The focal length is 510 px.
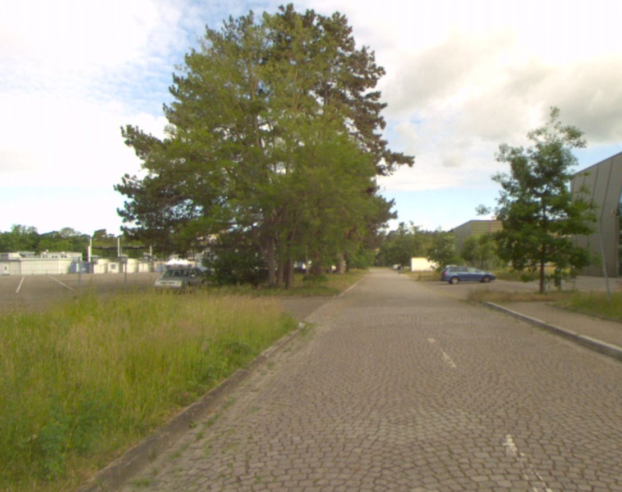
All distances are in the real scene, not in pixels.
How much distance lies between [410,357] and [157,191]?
73.8 ft

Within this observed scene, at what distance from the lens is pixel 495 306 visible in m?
17.6

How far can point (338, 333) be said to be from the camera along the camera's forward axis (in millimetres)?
12663

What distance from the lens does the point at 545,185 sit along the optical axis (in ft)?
66.3

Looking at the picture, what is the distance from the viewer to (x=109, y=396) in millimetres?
4989

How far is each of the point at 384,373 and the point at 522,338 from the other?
494 cm

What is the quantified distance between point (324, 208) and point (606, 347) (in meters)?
17.0

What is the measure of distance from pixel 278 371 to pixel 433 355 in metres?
2.72

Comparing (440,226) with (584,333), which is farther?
(440,226)

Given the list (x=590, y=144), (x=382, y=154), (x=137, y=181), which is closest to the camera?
(x=590, y=144)

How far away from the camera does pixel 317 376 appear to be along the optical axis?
25.9ft

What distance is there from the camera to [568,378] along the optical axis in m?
7.05

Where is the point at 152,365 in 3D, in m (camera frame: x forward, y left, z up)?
(6.49, 1.91, -1.49)

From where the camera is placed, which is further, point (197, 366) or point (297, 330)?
point (297, 330)

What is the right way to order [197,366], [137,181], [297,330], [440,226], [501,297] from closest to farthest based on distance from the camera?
1. [197,366]
2. [297,330]
3. [501,297]
4. [137,181]
5. [440,226]

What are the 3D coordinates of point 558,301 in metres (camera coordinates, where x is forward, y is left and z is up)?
(18.29, -9.42, -2.09)

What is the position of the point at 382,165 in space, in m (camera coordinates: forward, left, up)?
(39.36, -5.76, 6.14)

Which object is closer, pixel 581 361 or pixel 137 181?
pixel 581 361

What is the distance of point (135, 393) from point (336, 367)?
346 centimetres

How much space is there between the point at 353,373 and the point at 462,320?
7.59 m

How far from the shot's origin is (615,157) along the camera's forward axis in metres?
39.3

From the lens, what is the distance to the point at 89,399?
210 inches

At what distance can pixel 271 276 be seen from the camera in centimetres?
2748
